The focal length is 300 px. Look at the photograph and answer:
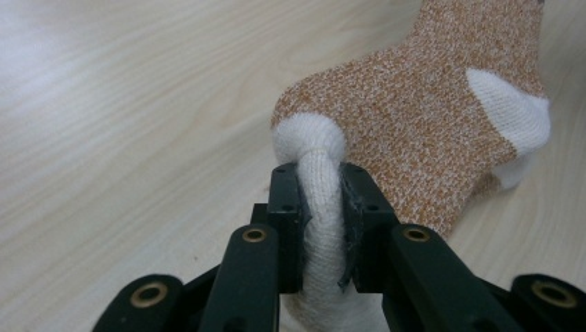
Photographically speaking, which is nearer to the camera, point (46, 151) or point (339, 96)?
point (339, 96)

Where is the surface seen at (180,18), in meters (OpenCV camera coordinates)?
(-0.098, -0.128, 0.259)

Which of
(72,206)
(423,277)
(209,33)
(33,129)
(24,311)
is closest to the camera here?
(423,277)

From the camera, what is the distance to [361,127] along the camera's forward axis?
152mm

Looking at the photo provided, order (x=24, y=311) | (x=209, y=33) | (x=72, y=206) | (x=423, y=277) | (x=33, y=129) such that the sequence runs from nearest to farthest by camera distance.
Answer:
(x=423, y=277), (x=24, y=311), (x=72, y=206), (x=33, y=129), (x=209, y=33)

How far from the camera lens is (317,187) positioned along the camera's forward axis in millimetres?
100

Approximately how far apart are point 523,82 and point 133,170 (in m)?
0.253

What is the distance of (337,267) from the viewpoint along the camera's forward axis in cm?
8.9

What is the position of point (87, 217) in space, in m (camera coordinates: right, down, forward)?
(-0.111, 0.028, 0.160)

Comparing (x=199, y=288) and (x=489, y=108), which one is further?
(x=489, y=108)

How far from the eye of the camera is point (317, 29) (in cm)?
27.8

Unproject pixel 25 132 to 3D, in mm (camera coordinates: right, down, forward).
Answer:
(-163, -21, 182)

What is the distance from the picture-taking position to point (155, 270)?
0.151 meters

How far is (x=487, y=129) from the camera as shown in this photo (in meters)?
0.186

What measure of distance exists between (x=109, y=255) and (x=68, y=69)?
145mm

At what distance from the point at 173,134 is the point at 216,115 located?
32mm

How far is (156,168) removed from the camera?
0.595ft

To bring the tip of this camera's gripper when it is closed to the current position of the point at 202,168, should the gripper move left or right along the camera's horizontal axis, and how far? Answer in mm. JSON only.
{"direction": "left", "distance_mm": 66}

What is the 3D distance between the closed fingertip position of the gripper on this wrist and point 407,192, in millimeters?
63

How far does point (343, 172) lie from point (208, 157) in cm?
10.7

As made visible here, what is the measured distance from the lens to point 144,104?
0.205m

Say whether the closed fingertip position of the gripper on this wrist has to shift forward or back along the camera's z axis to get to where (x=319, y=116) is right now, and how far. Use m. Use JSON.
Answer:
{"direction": "forward", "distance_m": 0.024}

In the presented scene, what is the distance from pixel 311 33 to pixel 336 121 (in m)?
0.165

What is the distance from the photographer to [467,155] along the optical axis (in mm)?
176

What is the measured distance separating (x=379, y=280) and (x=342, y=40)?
0.801ft

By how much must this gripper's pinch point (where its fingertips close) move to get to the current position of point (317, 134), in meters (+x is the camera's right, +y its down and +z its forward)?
(0.001, -0.021, 0.013)
